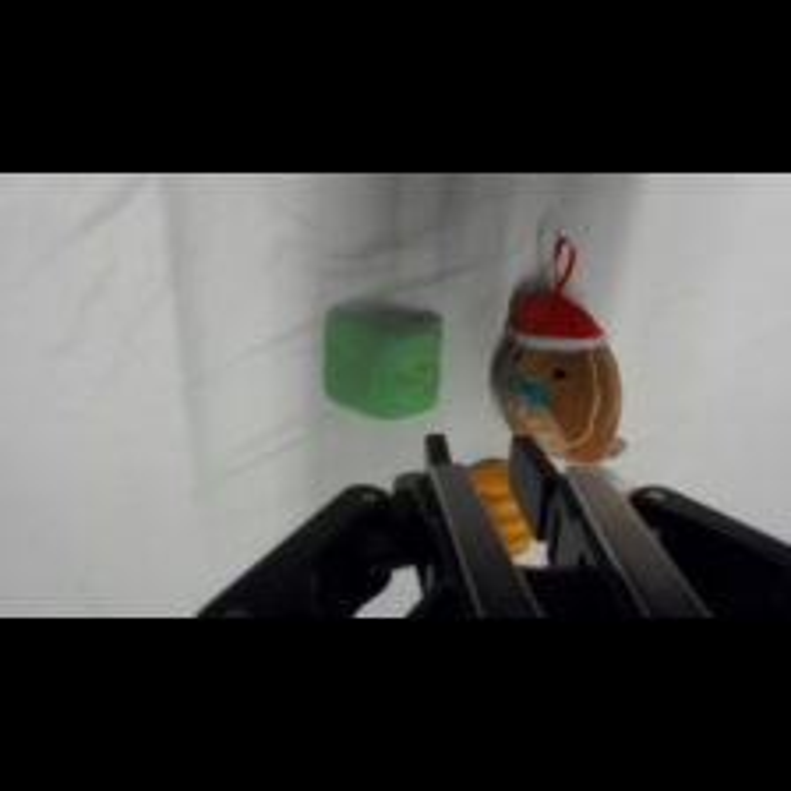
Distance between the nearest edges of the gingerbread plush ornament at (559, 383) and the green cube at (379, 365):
4.5 centimeters
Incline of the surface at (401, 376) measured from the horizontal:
26°
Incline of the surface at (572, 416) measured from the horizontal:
19°
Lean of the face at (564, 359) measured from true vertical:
53°
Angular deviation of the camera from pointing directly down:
19°
